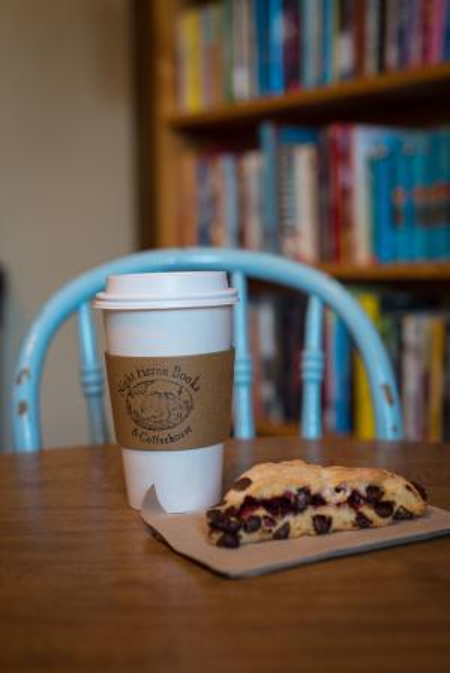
In this picture, how far from the camera is the plastic cup lid? Answer: 90 cm
I need to know which is larger in reality, the plastic cup lid or the berry scone located at column 311, row 502. Answer: The berry scone
Would a 5 cm slot accommodate the cardboard cup sleeve widthwise? Answer yes or no. Answer: No
Before I go further, how long is the white paper coffee cup located at column 170, row 337? Answer: 16 cm
Of the blue wooden chair and the white paper coffee cup located at column 170, row 337, which one is farther from the camera? Answer: The blue wooden chair
open gripper how much for the white paper coffee cup located at column 170, row 337? Answer: 7 cm
